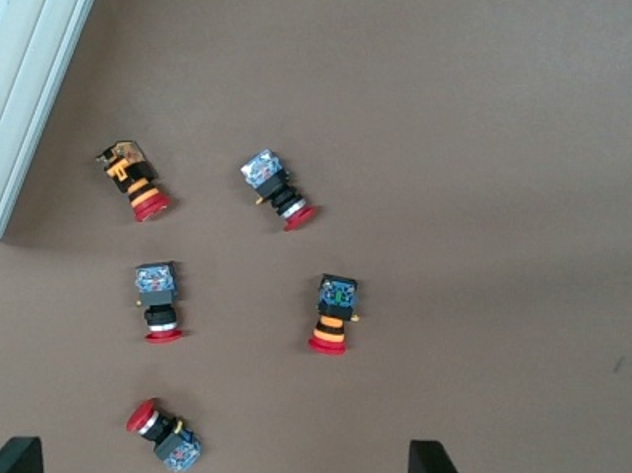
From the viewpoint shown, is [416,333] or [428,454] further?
[416,333]

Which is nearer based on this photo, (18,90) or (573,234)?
(18,90)

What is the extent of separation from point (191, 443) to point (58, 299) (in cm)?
20.5

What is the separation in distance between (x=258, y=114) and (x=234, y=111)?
2.4 centimetres

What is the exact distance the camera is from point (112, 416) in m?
0.649

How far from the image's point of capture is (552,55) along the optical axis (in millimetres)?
620

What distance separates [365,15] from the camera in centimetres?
60.5

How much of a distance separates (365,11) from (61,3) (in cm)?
28.4

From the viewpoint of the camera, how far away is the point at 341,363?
2.145 ft

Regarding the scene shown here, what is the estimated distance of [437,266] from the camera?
2.115 feet

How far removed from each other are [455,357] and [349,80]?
30.4 centimetres

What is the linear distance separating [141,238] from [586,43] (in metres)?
0.478

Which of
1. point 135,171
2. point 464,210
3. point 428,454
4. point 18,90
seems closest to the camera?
point 428,454

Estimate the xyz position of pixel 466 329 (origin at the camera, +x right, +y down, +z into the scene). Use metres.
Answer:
(0.154, 0.097, 0.656)

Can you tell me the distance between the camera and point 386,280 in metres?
0.644

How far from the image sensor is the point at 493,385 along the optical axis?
2.185 feet

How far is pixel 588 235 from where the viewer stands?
25.53 inches

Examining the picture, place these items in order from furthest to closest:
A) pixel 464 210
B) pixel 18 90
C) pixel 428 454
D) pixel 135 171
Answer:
pixel 464 210 > pixel 135 171 > pixel 18 90 > pixel 428 454

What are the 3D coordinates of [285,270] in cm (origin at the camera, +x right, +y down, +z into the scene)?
(-3.2, 3.5, 63.6)

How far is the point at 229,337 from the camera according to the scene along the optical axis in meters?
0.644

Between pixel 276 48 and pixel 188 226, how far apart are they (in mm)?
196

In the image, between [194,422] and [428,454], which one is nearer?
[428,454]

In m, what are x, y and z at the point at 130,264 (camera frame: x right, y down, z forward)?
(-0.192, 0.029, 0.627)
